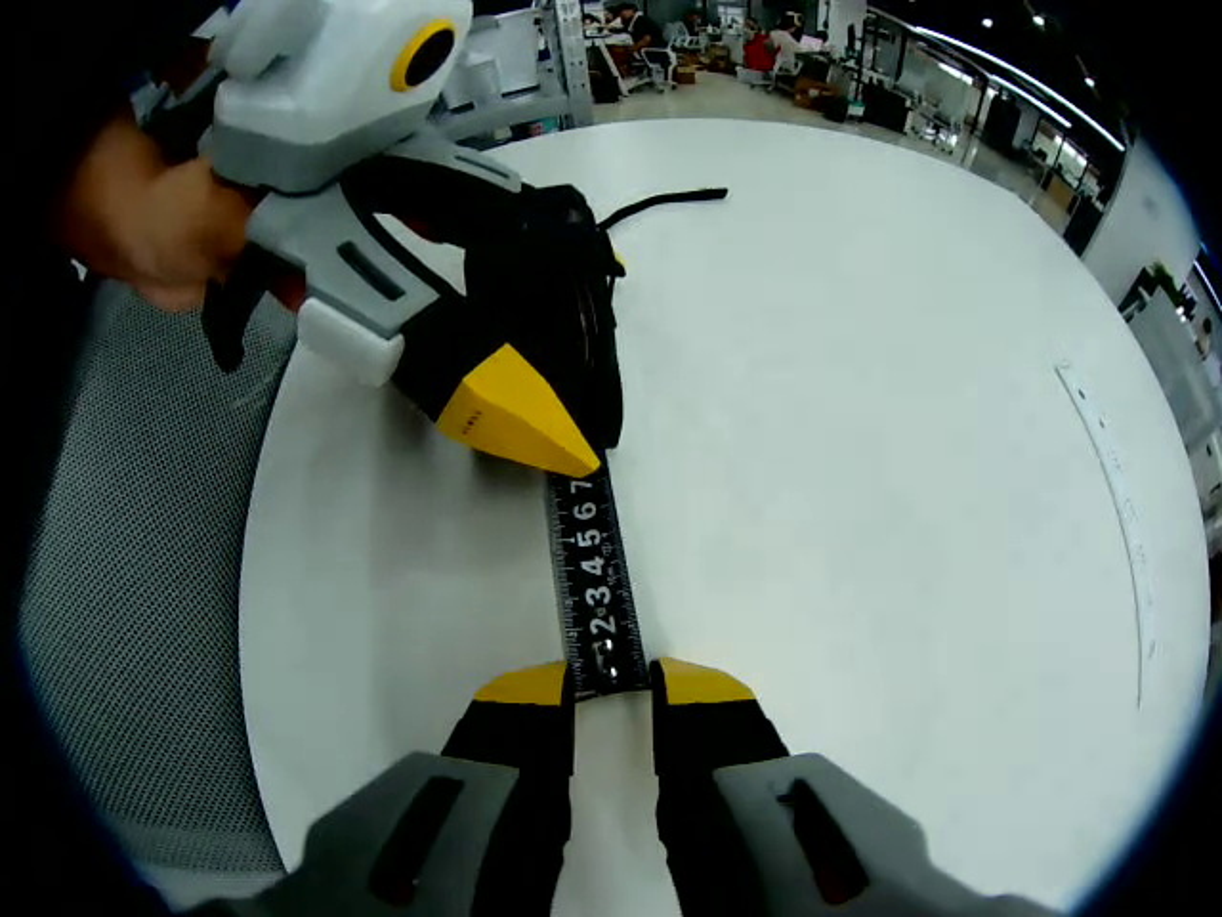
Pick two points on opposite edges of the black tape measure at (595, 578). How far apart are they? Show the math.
Actual size ≈ 2.3 cm
Edges: (556, 586), (628, 572)
Size in pixels = √((628 − 556)² + (586 − 572)²) = 73 px
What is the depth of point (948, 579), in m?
0.120
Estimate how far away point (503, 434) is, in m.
0.108
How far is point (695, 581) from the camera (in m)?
0.133
